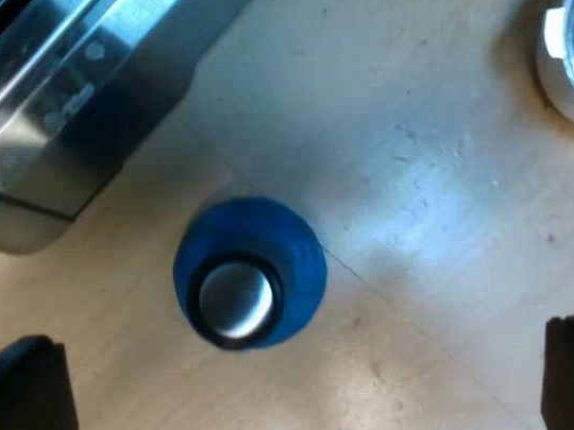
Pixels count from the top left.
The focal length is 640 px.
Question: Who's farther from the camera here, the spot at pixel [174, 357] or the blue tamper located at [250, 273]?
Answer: spot at pixel [174, 357]

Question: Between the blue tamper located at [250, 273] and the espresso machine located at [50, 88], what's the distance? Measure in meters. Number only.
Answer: 0.072

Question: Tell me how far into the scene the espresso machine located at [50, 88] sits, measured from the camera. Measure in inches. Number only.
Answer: 6.7

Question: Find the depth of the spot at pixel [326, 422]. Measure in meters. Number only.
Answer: 0.225

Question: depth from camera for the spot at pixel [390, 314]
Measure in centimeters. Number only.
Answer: 22.4

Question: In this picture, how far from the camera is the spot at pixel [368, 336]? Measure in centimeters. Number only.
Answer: 22.4

